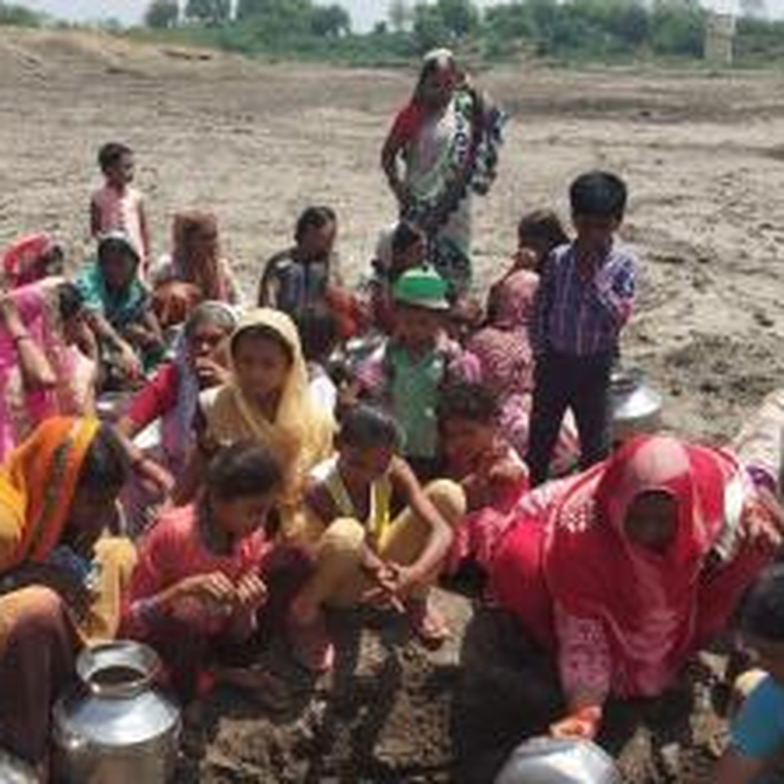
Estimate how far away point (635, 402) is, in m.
6.30
